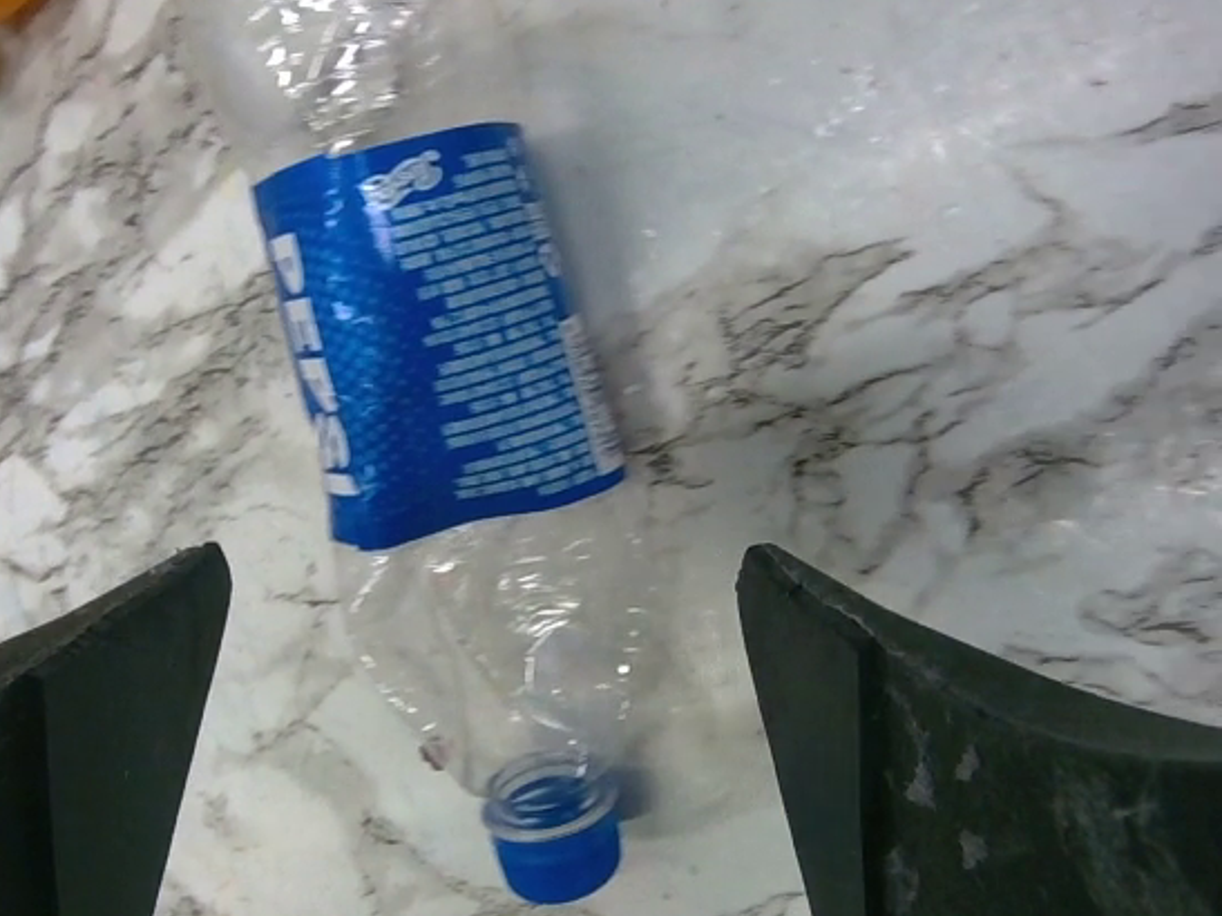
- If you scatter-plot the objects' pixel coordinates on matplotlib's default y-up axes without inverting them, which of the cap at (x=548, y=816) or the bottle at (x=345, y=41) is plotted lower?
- The bottle
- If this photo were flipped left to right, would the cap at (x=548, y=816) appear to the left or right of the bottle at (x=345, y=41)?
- Left
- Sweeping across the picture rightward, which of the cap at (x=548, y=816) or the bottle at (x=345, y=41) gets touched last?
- The cap
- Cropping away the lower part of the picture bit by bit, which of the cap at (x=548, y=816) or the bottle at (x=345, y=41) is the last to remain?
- The bottle
